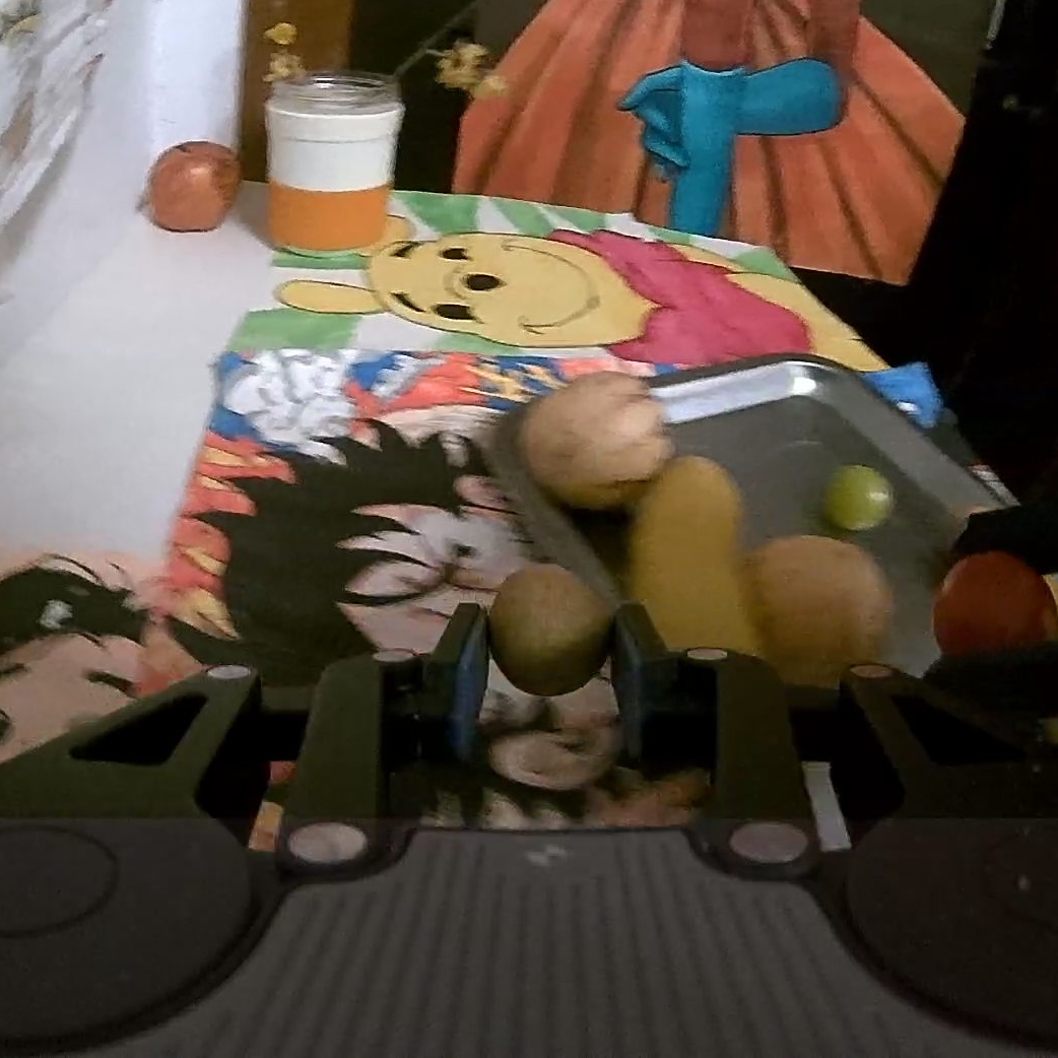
1. Which is the smaller physical object here, the small olive-brown fruit near x=549, y=627 or the jar?
the small olive-brown fruit
2. Horizontally in the photo, is the path from the long yellow fruit near x=684, y=541 to the jar to the right or to the left?
left
3. Toward which side of the frame must the round brown fruit near x=593, y=440 be moved to get to the jar? Say left or right.
left
4. Determine whether the jar is down or up from the small olive-brown fruit near x=549, y=627 in the image.
up
5. Picture-wise, does getting the red apple to the small olive-brown fruit near x=549, y=627 require moving it down or up?
down
6. Which way does the round brown fruit near x=593, y=440 need to move relative to the camera to reach the jar, farther or closer?
farther
7. Compared to the jar, is the small olive-brown fruit near x=549, y=627 more to the left or to the right in this photo?
right
8. Determine whether the metal tray near x=806, y=419 must move left or right to become horizontally centred in the image.
left
